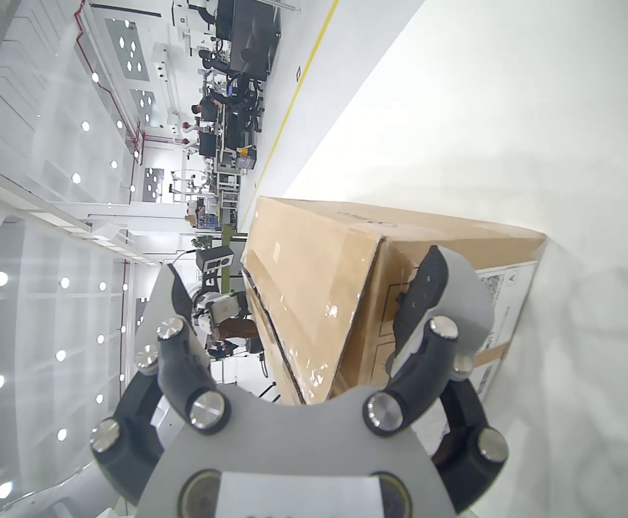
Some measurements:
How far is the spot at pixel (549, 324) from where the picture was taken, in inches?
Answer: 6.5 in
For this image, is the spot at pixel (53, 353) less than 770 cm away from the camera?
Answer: yep
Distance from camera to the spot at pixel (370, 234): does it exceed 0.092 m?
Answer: yep
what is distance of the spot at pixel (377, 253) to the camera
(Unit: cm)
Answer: 10.9 cm
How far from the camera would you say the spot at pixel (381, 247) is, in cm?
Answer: 10.7 cm
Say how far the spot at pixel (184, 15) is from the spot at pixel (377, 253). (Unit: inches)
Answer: 192.2 in
